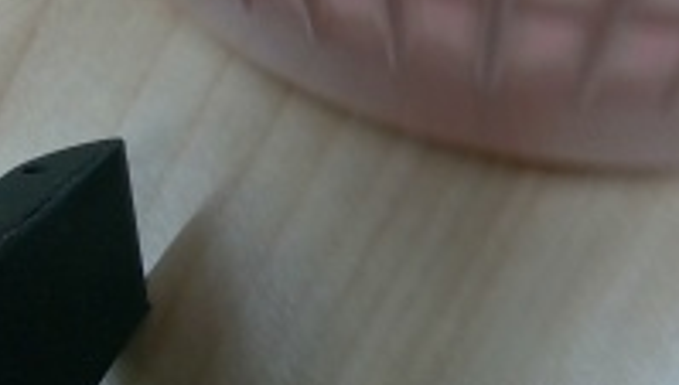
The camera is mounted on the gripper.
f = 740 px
sensor-to-pixel x=537, y=178 distance: 10.7 centimeters
more distant of pixel x=295, y=107 / pixel x=18, y=175: pixel x=295, y=107
deeper of pixel x=196, y=97 and pixel x=127, y=182: pixel x=196, y=97
3D distance between pixel x=482, y=383 and pixel x=656, y=168: 4.1 centimeters
